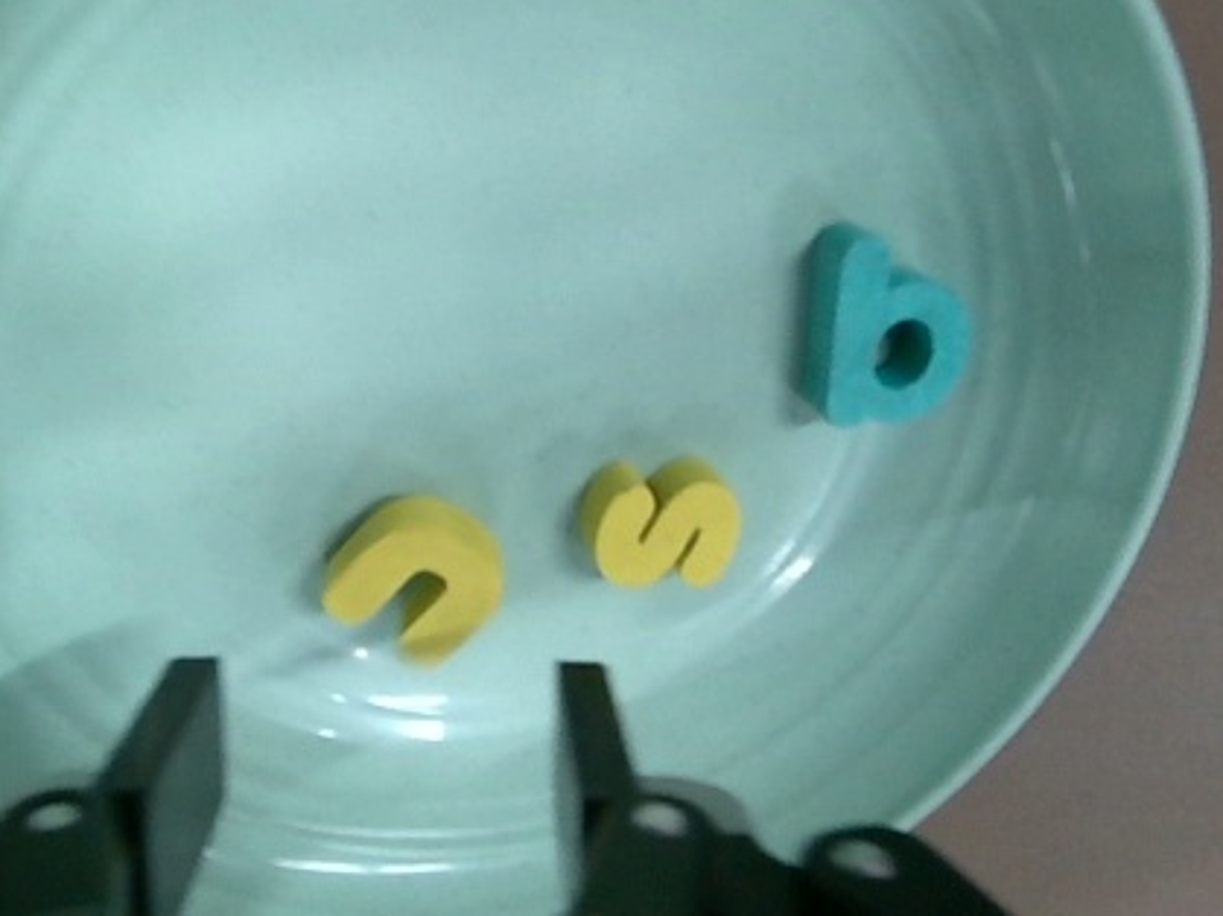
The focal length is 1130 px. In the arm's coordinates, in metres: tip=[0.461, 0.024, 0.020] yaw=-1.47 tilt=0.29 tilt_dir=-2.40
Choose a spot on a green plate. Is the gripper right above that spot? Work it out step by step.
Green plate: pixel (407, 51)
Going straight down, the gripper lands at: (378, 643)
Gap right in the image ≈ 0.006 m
Gap up in the image ≈ 0.094 m
Image right, in the arm's axes = (cos(yaw), sin(yaw)) = (cos(-1.47), sin(-1.47)) = (0.101, -0.995)
Image up, in the arm's axes = (-sin(yaw), cos(yaw)) = (0.995, 0.101)
Move = gap right × image right + gap up × image up = 0.006 × (0.101, -0.995) + 0.094 × (0.995, 0.101) = (0.094, 0.004) m
Goal = tip + move = (0.461, 0.024) + (0.094, 0.004) = (0.555, 0.028) m
Distance to move = √(0.094² + 0.004²) = 0.094 m
Lined up (within 0.02 m)? 0.094 ≥ 0.02, so no
